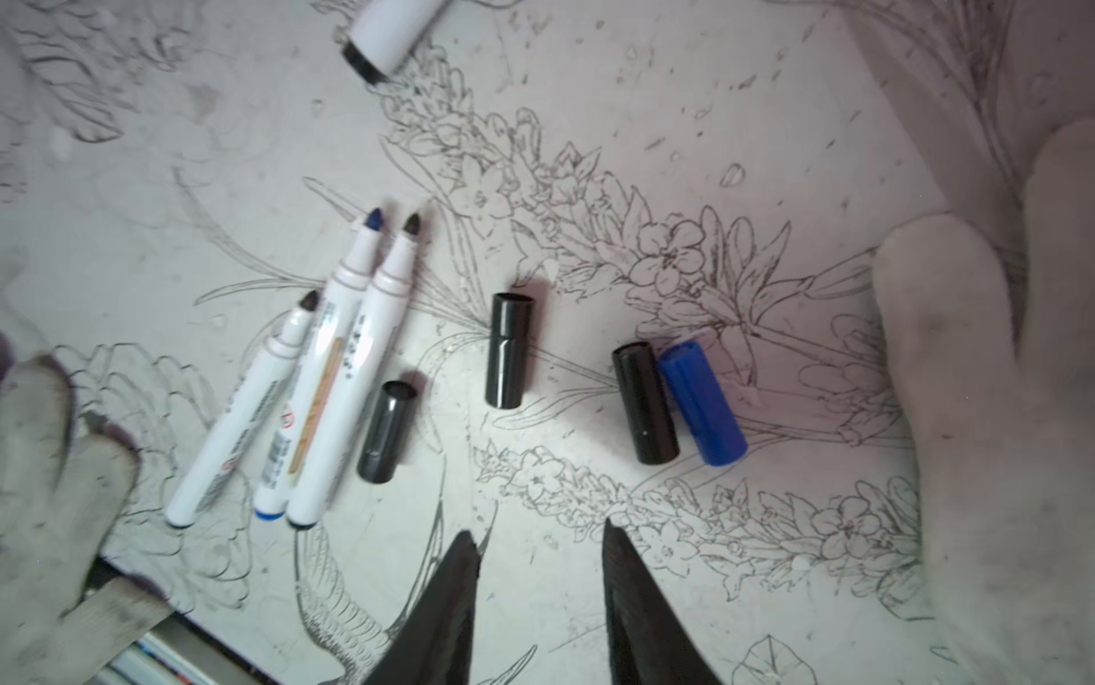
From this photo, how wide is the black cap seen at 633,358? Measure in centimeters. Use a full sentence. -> To fit around the black cap seen at 633,358, the fingers should spread 1.2cm.
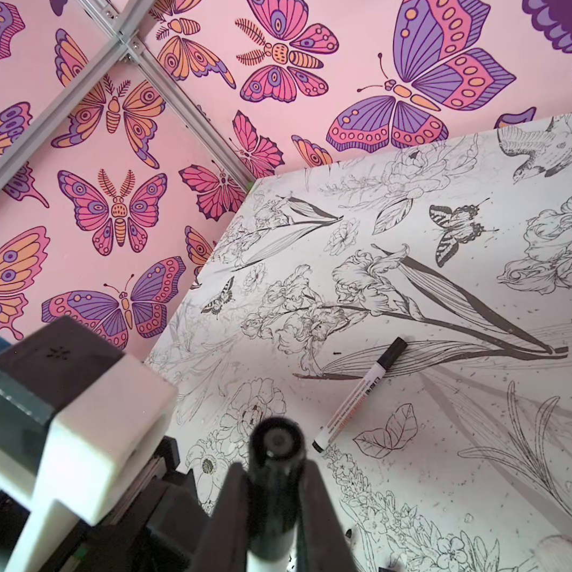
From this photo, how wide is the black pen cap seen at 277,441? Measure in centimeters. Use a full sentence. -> To fit around the black pen cap seen at 277,441, the fingers should spread 1.1cm.
